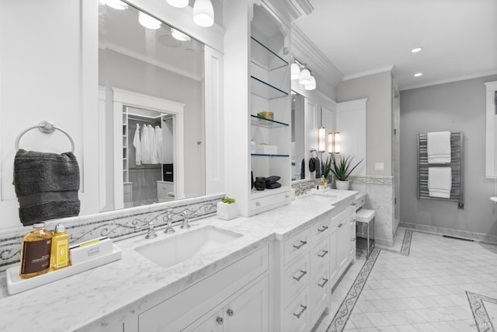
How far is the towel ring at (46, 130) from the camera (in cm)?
89.9
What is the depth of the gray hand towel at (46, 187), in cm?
83.7
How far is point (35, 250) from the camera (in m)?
0.756
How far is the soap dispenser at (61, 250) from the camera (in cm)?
80.4
